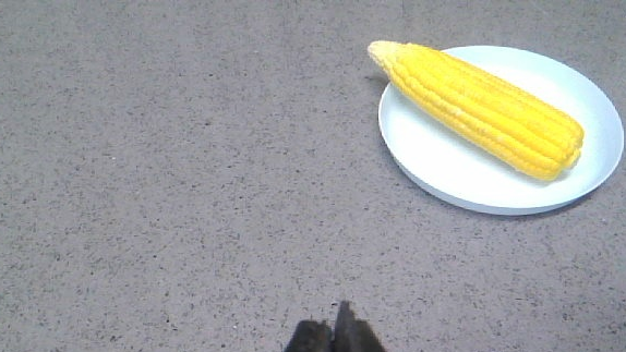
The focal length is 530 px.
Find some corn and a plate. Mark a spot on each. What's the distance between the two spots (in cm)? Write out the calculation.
Corn: pixel (493, 113), depth ~ 38.0 cm
Plate: pixel (445, 164), depth ~ 40.7 cm
Difference across the image ~ 4.2 cm
Depth difference = 40.7 - 38.0 = 2.7 cm
Total distance = sqrt(difference across the image**2 + depth difference**2) = sqrt(4.2**2 + 2.7**2) = 5.0 cm
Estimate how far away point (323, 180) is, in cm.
40.4
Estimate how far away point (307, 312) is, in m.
0.338
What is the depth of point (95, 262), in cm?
36.2
